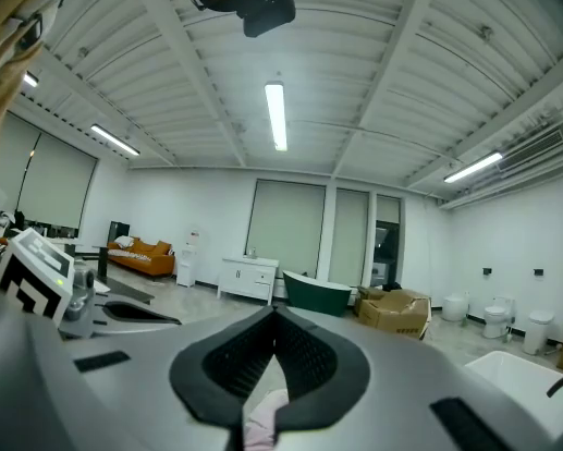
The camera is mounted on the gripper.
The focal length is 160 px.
How far back from the lens is the point at column 418, row 138, in meters? No need to be exact. Answer in a sentence.
Its depth is about 1.9 m.

How far is the point at column 246, row 230 away from the point at column 190, row 192, in meters? No need to be exact. Tell me briefly.
Around 1.7 m, point to point.

Where along the depth axis is the point at column 399, row 222, counting from the camera, in meters? No need to be exact. Tell me briefly.
Roughly 3.3 m from the viewpoint.

Is the point at column 181, row 170 set back farther from the camera than the point at column 175, row 283?
yep

is the camera less than 5 m away from the point at column 190, row 192
yep

Give me the depth of the point at column 246, row 230. Measure in meters. No need to be exact. Answer in a sentence.
The point at column 246, row 230 sits about 3.4 m away.

